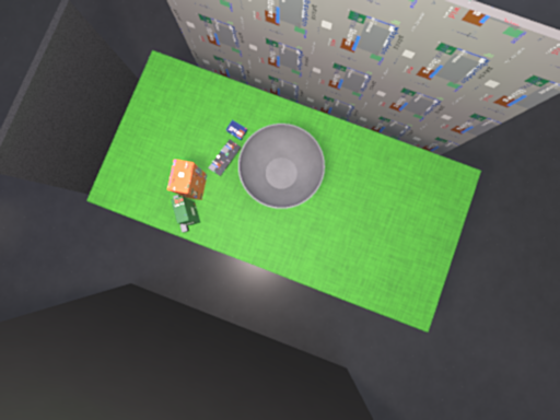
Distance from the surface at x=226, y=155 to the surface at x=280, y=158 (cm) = 16.0
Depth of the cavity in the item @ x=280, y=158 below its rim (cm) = 10.0
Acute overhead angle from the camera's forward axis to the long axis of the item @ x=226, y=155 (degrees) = 35
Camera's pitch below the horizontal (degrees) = 85
